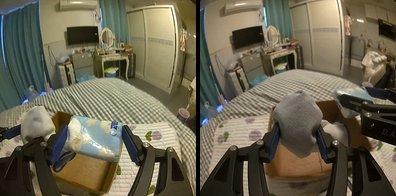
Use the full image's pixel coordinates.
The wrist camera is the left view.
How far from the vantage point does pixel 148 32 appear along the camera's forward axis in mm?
1574

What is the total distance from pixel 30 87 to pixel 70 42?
1.242 meters

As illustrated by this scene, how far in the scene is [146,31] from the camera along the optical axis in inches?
63.63

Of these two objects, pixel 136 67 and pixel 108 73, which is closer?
pixel 108 73

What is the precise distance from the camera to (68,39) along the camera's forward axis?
5.352ft

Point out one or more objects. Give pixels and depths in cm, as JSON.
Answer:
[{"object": "open cardboard box", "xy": [89, 173], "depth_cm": 20.4}, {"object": "bed", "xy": [110, 99], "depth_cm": 48.6}, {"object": "glossy blue tissue pack", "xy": [93, 137], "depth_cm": 10.2}]

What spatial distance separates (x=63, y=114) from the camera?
282 millimetres

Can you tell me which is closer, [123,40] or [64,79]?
[64,79]

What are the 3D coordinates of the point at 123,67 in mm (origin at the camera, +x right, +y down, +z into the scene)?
(676, -807, 2304)

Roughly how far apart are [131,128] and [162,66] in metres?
2.057

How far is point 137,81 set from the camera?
2.253 metres

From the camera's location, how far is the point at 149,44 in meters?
1.737

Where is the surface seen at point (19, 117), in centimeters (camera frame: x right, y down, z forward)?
(-44.4, 10.4, 38.1)

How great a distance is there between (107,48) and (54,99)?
6.600ft

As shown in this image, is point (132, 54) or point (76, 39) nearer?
point (76, 39)

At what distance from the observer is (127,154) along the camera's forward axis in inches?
10.17

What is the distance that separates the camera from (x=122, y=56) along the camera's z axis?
198.8 cm

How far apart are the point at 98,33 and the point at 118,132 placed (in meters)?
2.348
